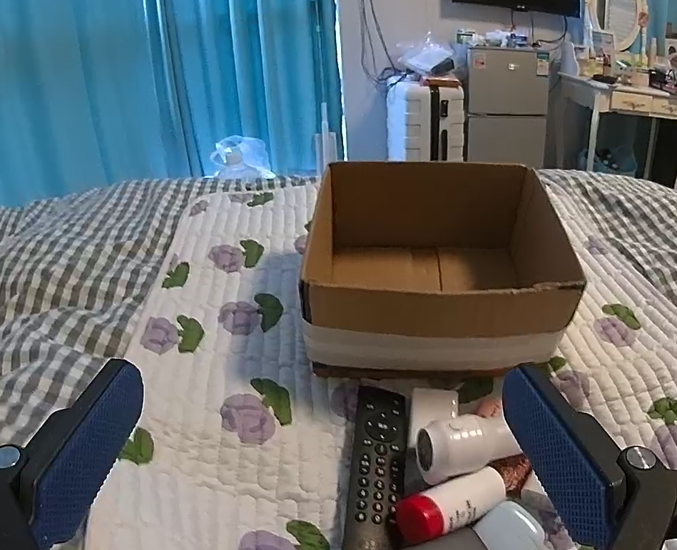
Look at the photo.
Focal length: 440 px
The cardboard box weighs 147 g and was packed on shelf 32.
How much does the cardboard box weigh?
147 g
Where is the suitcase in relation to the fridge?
The suitcase is next to the fridge, on its left.
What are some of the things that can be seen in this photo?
A cardboard box, a remote control, a white bottle with a red cap, a bed, curtains, a suitcase and a small fridge.
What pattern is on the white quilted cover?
Purple flowers with green leaves
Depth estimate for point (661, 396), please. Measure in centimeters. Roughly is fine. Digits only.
30
